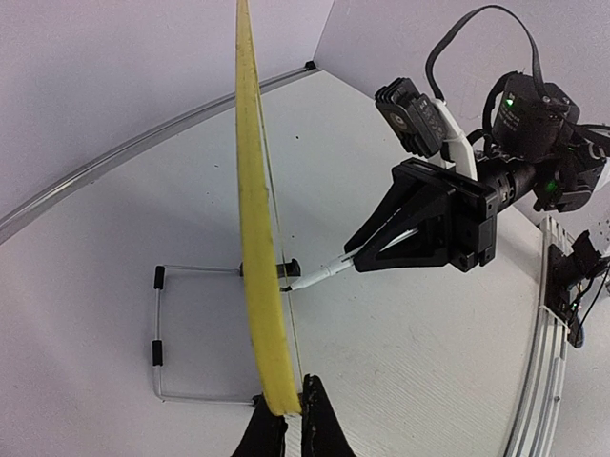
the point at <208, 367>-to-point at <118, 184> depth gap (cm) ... 11
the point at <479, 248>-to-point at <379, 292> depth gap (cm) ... 21
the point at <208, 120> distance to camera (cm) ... 55
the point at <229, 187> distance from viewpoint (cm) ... 47
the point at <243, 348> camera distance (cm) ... 34
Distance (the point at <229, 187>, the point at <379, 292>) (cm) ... 26
